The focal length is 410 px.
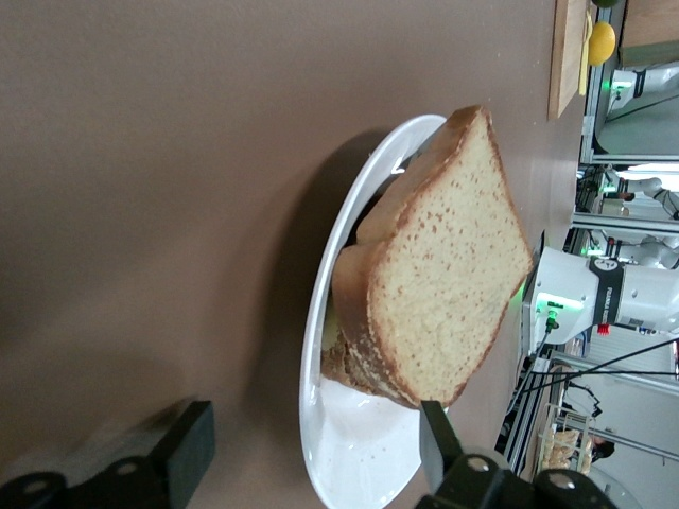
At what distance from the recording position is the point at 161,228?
127 millimetres

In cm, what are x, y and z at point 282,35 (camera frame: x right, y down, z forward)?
(-2.3, -8.7, 15.8)

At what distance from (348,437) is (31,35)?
20.9 cm

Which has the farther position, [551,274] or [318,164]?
[551,274]

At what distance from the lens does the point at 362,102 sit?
211 mm

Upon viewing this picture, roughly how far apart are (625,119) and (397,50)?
250.6 centimetres

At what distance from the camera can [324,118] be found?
0.186m

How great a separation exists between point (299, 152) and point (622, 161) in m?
2.047

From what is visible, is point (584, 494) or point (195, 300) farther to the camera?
point (195, 300)

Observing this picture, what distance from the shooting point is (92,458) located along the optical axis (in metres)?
0.119

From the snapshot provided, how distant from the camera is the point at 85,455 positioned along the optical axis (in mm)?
117

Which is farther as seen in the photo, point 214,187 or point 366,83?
point 366,83

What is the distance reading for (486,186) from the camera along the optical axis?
21.6cm

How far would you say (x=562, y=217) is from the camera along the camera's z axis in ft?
3.635

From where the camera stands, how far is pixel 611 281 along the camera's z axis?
719 mm

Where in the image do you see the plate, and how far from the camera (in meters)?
[371, 457], 0.235 meters

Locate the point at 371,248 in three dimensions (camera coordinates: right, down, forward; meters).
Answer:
(0.011, -0.004, 0.163)

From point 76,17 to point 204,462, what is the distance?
139 mm
